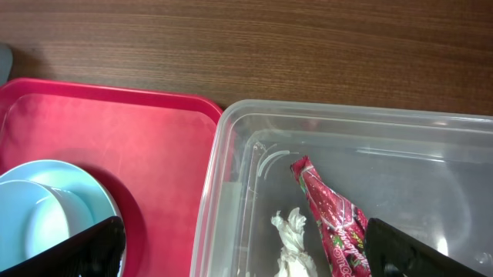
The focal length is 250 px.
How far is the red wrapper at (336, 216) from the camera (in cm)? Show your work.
Real span ≈ 3.7 cm
Opposite edges: (317, 224), (357, 208)
Span in pixels = √((357 − 317)² + (224 − 208)²) = 43 px
Depth = focal length × real span / span in pixels = 250 × 3.7 / 43 = 21.5 cm
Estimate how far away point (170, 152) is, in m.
0.263
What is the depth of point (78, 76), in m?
0.296
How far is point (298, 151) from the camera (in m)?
0.242
